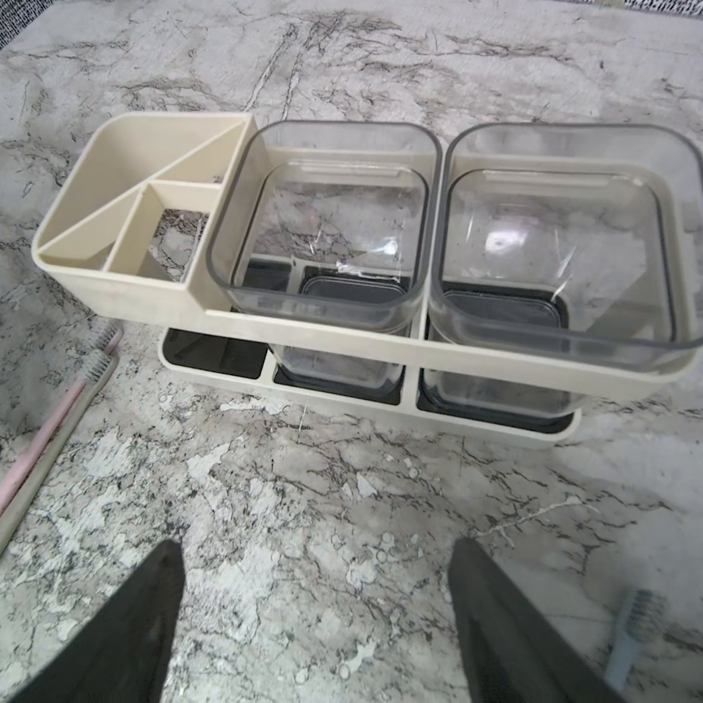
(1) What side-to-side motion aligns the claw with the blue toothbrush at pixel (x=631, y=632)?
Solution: Roughly 12.8 centimeters to the right for the blue toothbrush at pixel (x=631, y=632).
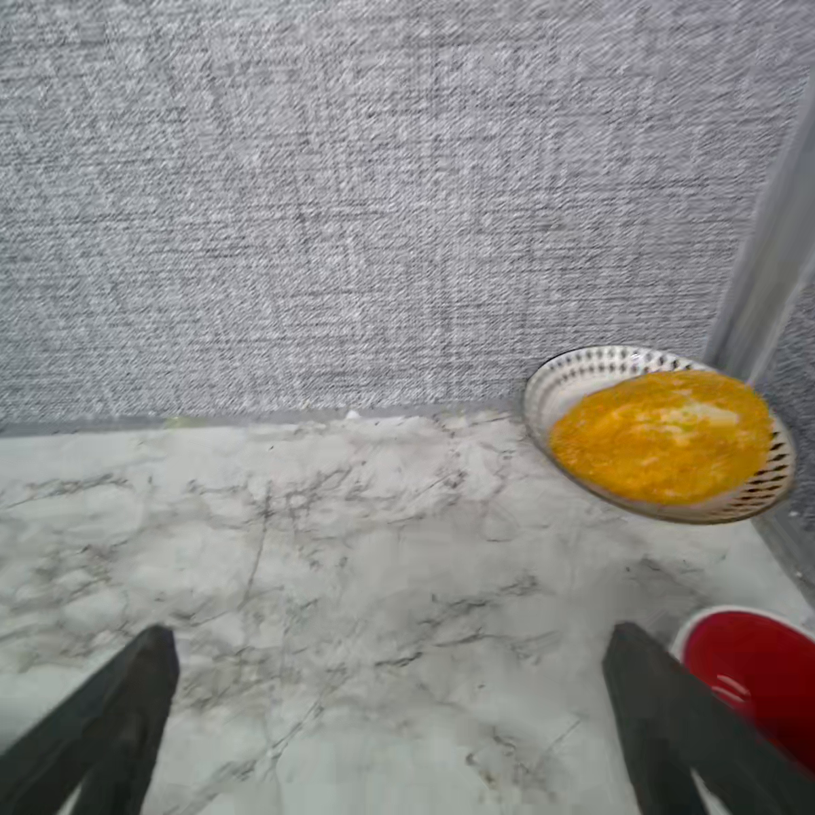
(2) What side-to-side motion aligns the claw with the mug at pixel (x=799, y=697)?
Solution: Roughly 19.6 centimeters to the right for the mug at pixel (x=799, y=697).
